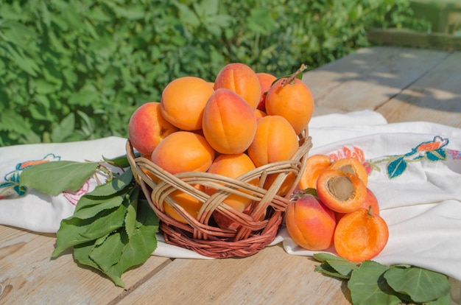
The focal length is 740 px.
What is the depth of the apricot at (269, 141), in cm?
68.7
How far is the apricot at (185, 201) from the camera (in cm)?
68.7
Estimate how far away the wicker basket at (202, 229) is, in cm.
68.8
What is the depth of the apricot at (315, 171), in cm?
79.6
